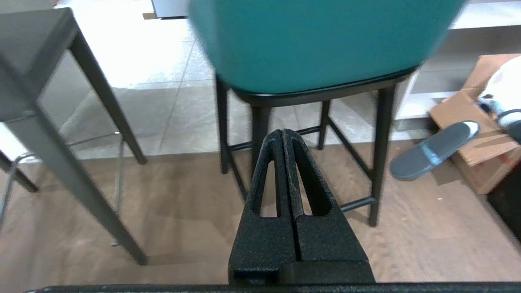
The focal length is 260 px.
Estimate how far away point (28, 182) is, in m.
0.907
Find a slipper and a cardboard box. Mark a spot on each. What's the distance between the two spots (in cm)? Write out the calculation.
Slipper: at (434, 148), depth ≈ 87.1 cm
Cardboard box: at (472, 117), depth ≈ 85.4 cm
Gap across the image ≈ 15.5 cm
Depth gap = 87.1 − 85.4 = 1.7 cm
Total distance = √(gap across the image² + depth gap²) = √(15.5² + 1.7²) = 15.6 cm
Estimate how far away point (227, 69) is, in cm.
35.9
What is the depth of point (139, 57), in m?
1.696
